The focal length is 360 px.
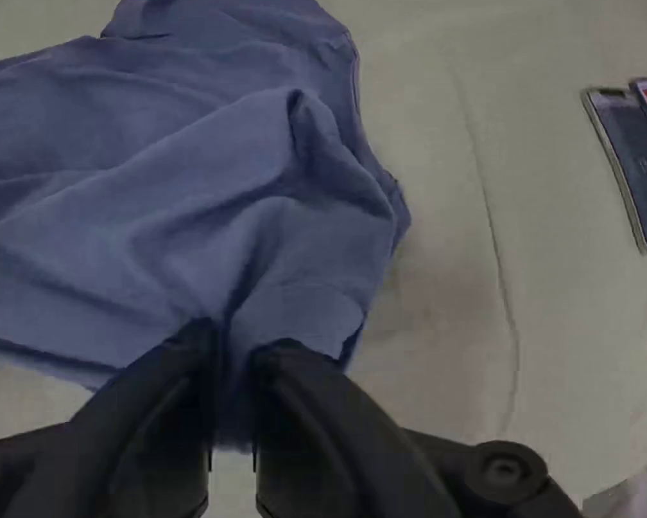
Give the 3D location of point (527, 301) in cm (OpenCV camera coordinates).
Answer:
(11.4, 2.9, 19.0)

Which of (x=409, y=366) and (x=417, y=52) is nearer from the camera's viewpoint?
(x=409, y=366)

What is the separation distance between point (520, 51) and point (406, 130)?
14.3 centimetres

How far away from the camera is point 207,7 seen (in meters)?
0.245

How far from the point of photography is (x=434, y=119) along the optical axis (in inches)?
8.97

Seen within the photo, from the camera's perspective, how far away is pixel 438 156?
8.64 inches

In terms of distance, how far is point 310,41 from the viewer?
9.37 inches

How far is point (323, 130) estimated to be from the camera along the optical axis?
0.197 m

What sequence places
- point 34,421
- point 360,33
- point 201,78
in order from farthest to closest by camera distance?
point 360,33
point 201,78
point 34,421

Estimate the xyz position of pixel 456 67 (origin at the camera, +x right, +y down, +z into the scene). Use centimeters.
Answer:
(10.8, -13.6, 24.3)

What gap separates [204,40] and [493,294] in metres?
0.271

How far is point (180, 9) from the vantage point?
247mm

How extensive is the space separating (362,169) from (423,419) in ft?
0.435

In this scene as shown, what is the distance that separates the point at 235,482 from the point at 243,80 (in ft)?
0.826

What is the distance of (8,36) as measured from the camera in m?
0.280

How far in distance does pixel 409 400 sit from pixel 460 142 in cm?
15.6

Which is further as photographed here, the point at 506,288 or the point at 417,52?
the point at 417,52

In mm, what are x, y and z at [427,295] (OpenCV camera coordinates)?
(55, 21, 192)

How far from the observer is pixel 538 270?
195 millimetres

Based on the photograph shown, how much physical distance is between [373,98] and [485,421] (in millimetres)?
207

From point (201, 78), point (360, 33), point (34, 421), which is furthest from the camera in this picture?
point (360, 33)

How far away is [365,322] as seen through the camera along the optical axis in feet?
0.613

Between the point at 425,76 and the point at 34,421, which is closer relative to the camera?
the point at 34,421
